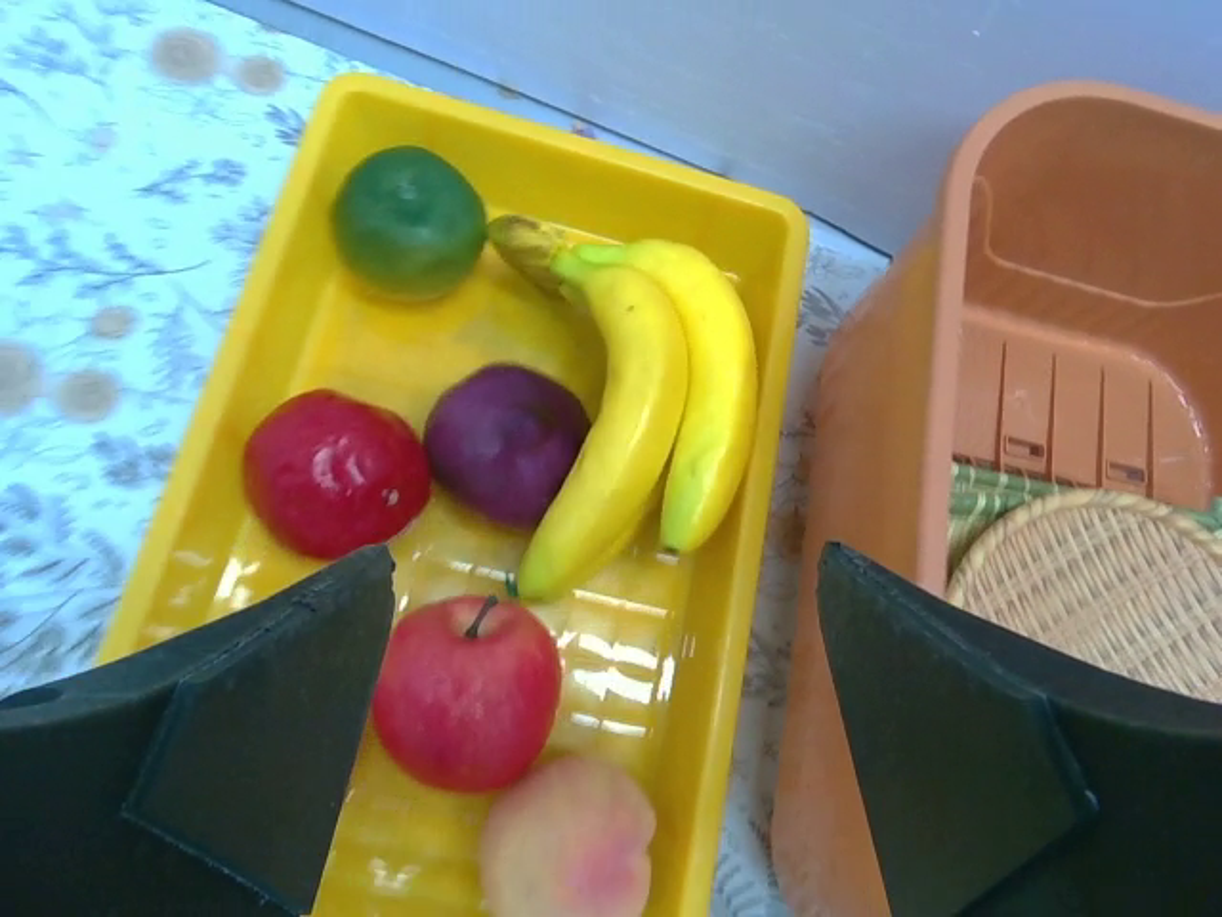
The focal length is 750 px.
**Question:** Which side of the image would the peach move toward on its way to the red fruit at (333,463), the left or the right?
**Answer:** left

**Question:** Is the width of the red fruit at (333,463) too great for fingers that open to 5 cm? Return a boolean.
**Answer:** True

**Question:** To reach the red fruit at (333,463), which vertical direction in the picture must the peach travel?
**Answer:** up

